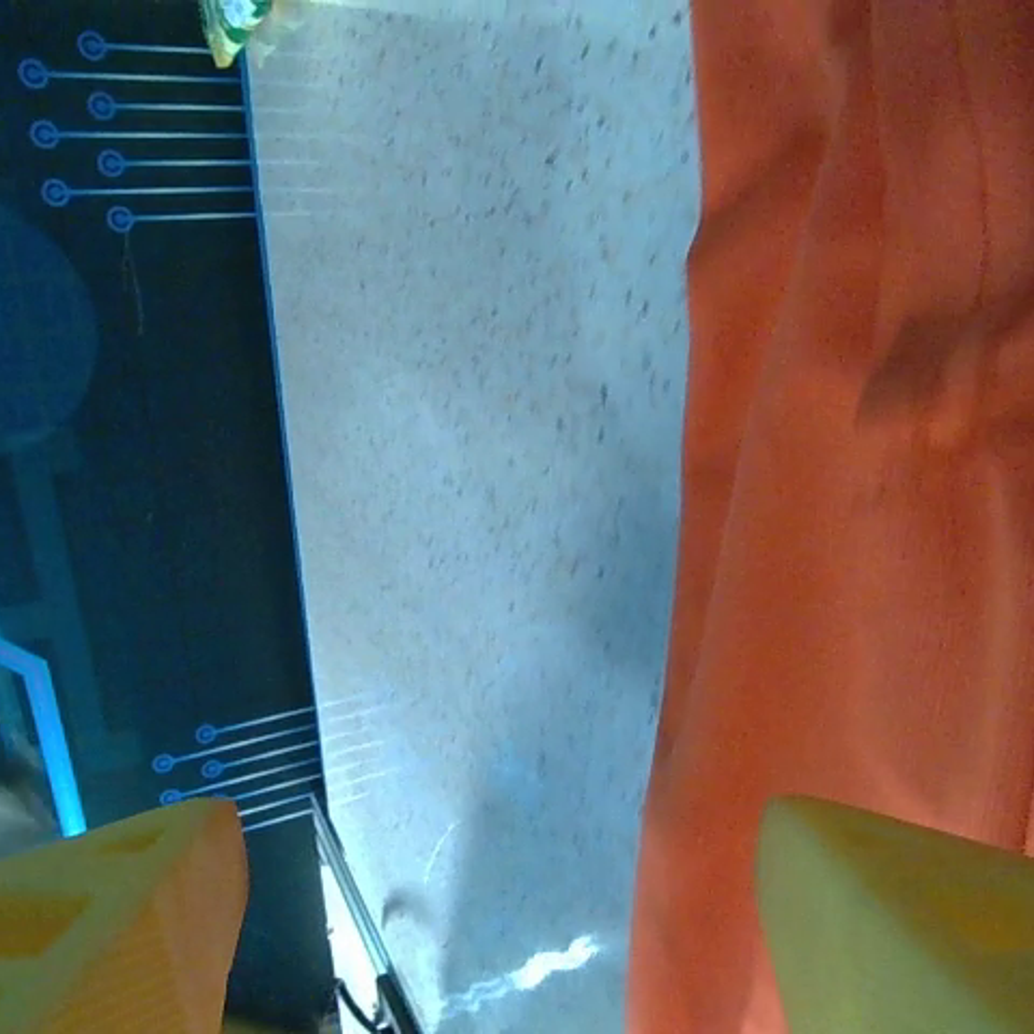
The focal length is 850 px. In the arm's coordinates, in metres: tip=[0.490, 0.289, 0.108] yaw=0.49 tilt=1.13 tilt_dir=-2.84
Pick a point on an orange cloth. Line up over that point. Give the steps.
Orange cloth: at (925, 593)
Where the gripper would land: (981, 686)
Error right in the image: about -0.011 m
Error up in the image: about 0.011 m
Image right, in the arm's axes = (cos(yaw), sin(yaw)) = (cos(0.49), sin(0.49)) = (0.882, 0.471)
Image up, in the arm's axes = (-sin(yaw), cos(yaw)) = (-0.471, 0.882)
Move = error right * image right + error up * image up = -0.011 * (0.882, 0.471) + 0.011 * (-0.471, 0.882) = (-0.015, 0.005) m
Goal = tip + move = (0.490, 0.289) + (-0.015, 0.005) = (0.475, 0.294) m
Length of the move = sqrt((-0.015)^2 + 0.005^2) = 0.016 m
Lined up before moving (within 0.02 m)? 0.016 < 0.02, so yes
